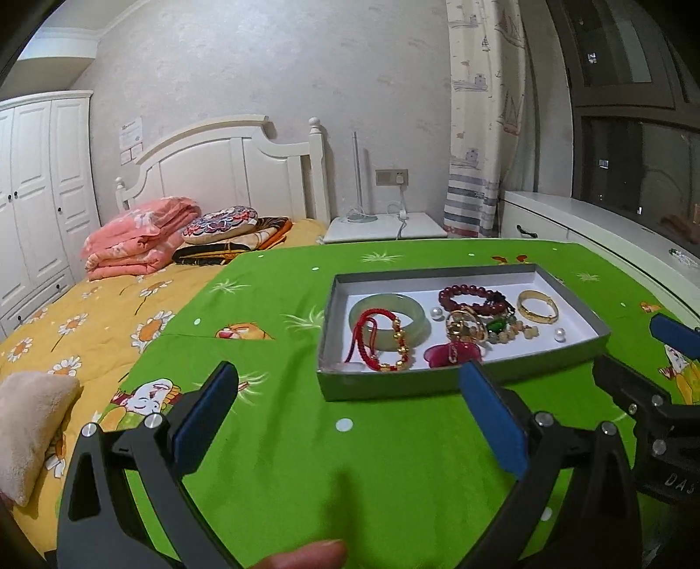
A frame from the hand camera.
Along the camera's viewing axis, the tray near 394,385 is 19 cm out.
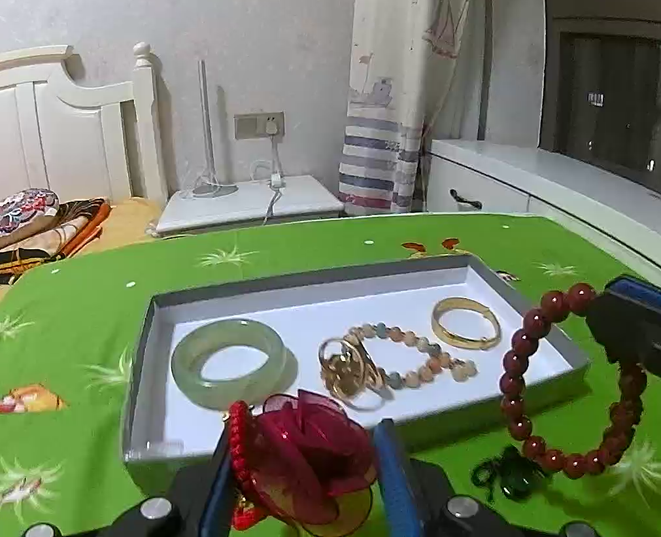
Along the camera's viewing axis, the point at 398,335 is 29 cm out.
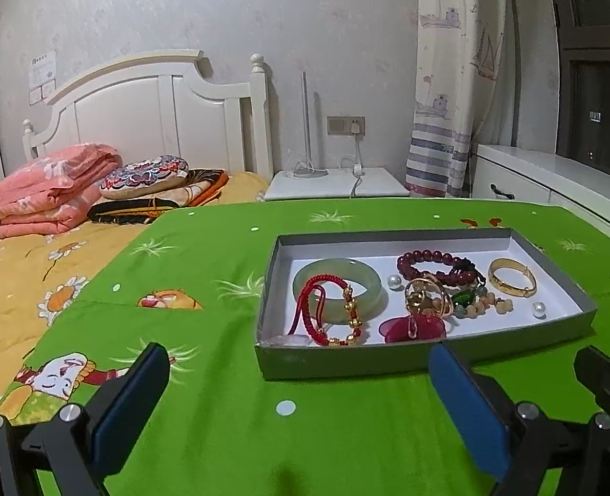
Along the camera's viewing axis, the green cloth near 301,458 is 15 cm out.
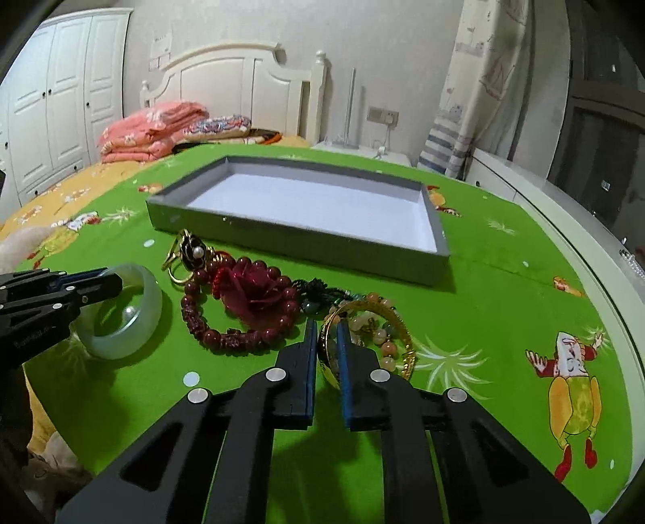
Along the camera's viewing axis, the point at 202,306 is 16 cm out.
